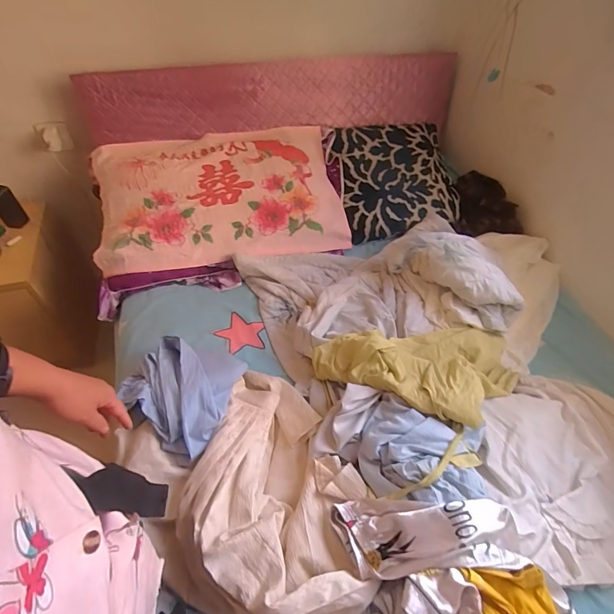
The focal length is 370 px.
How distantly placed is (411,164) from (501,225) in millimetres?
361

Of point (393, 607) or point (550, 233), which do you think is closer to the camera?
point (393, 607)

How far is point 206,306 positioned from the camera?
105.2cm

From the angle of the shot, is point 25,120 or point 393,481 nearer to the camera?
point 393,481

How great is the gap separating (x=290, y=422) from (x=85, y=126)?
117.4 centimetres

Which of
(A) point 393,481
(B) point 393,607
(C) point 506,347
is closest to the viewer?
(B) point 393,607

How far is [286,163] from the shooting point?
1233 millimetres

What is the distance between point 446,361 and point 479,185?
0.744 meters

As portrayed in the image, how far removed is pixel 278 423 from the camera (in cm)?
81.4

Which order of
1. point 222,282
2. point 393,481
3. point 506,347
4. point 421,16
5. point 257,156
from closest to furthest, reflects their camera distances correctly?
point 393,481 → point 506,347 → point 222,282 → point 257,156 → point 421,16

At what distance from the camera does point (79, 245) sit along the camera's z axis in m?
1.557

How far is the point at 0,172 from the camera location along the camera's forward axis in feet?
4.284

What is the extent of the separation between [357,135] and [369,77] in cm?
19.4

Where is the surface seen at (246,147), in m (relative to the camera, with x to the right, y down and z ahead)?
(-0.204, -0.543, 1.261)

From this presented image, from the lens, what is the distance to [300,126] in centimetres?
131.6

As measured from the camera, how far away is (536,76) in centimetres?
109.0

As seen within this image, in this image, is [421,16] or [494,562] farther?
[421,16]

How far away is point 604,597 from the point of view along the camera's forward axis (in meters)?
0.646

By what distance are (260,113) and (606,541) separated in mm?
1458

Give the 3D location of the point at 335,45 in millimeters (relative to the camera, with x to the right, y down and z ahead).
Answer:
(116, -1050, 1492)

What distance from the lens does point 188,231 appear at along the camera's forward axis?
1106 millimetres

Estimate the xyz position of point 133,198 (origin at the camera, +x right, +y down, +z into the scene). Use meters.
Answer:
(-0.525, -0.327, 1.123)

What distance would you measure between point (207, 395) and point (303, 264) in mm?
515
